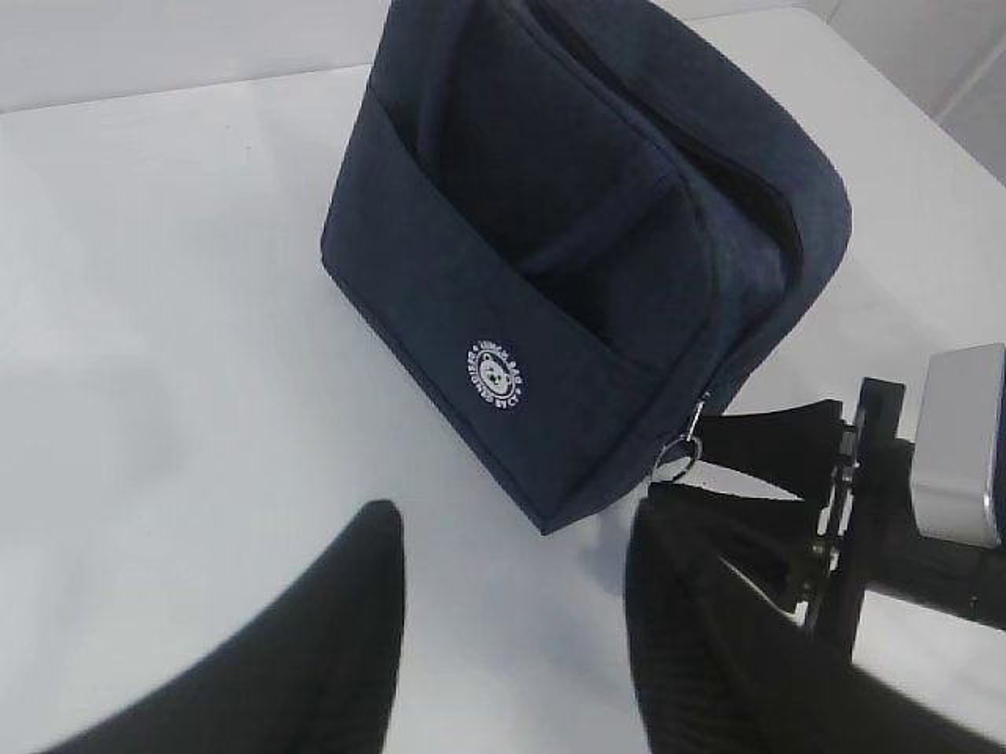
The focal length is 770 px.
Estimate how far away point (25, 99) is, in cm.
45.9
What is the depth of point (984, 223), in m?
0.645
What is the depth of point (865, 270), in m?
0.573
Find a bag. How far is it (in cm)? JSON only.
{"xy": [582, 226], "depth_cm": 29.5}
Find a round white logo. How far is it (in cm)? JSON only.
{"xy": [494, 373], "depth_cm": 35.8}
